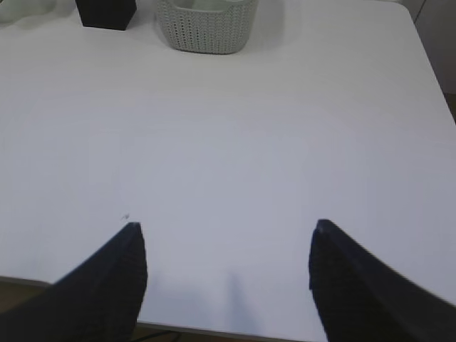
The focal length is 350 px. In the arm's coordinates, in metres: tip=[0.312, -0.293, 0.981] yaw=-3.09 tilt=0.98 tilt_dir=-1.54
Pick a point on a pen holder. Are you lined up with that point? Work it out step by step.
Pen holder: pixel (204, 26)
Going straight down, the gripper lands at: (217, 319)
Error right in the picture: about -0.017 m
Error up in the picture: about 0.374 m
Picture right, in the arm's axes = (cos(yaw), sin(yaw)) = (cos(-3.09), sin(-3.09)) = (-0.999, -0.052)
Picture up, in the arm's axes = (-sin(yaw), cos(yaw)) = (0.052, -0.999)
Move = error right * picture right + error up * picture up = -0.017 * (-0.999, -0.052) + 0.374 * (0.052, -0.999) = (0.036, -0.373) m
Goal = tip + move = (0.312, -0.293) + (0.036, -0.373) = (0.348, -0.666) m
Distance to move = sqrt(0.036^2 + (-0.373)^2) = 0.375 m
Lined up (within 0.02 m)? 0.375 >= 0.02, so no
